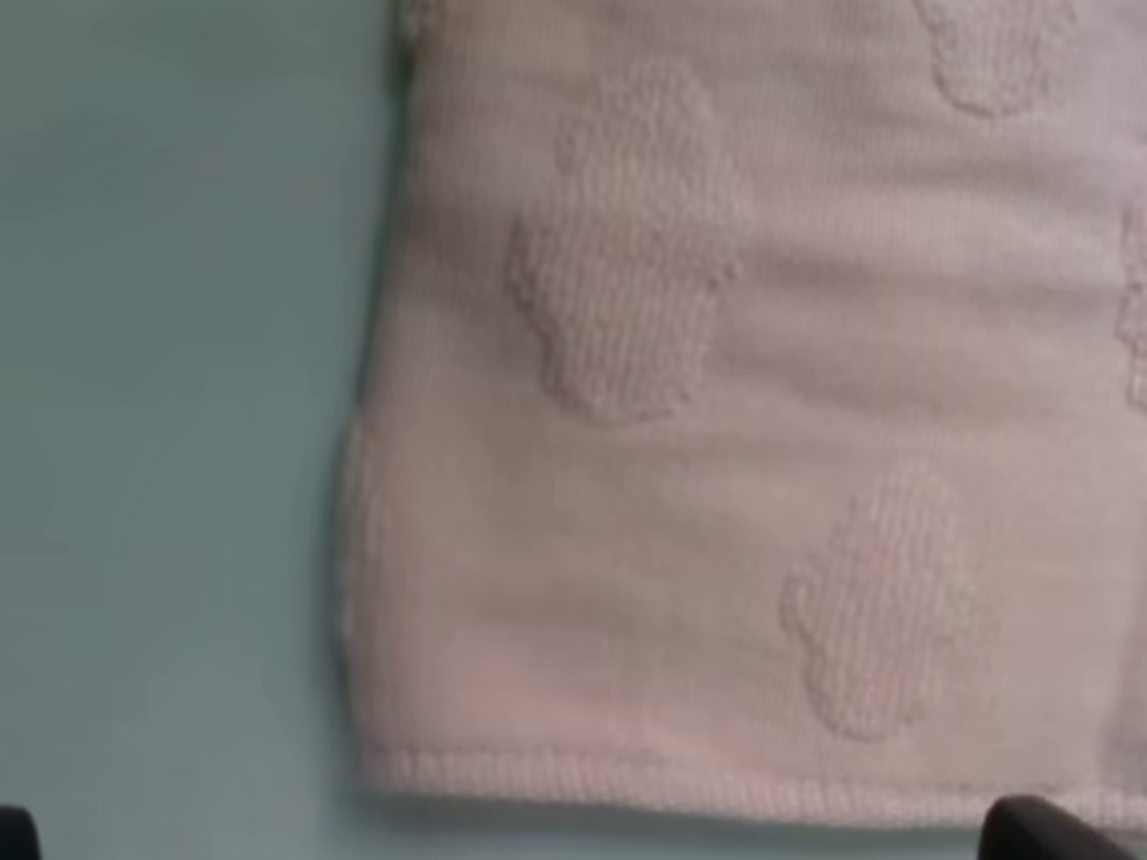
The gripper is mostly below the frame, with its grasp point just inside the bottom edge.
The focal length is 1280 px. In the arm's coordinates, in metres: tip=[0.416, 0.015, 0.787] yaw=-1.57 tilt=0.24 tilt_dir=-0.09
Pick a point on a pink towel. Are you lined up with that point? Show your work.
Pink towel: pixel (747, 465)
Where the gripper would land: (487, 683)
Error right in the image ≈ 0.035 m
Error up in the image ≈ 0.029 m
Image right, in the arm's axes = (cos(yaw), sin(yaw)) = (cos(-1.57), sin(-1.57)) = (0.001, -1.000)
Image up, in the arm's axes = (-sin(yaw), cos(yaw)) = (1.000, 0.001)
Move = error right * image right + error up * image up = 0.035 * (0.001, -1.000) + 0.029 * (1.000, 0.001) = (0.029, -0.035) m
Goal = tip + move = (0.416, 0.015) + (0.029, -0.035) = (0.445, -0.020) m
Length of the move = sqrt(0.029^2 + (-0.035)^2) = 0.045 m
Lined up (within 0.02 m)? 0.045 >= 0.02, so no
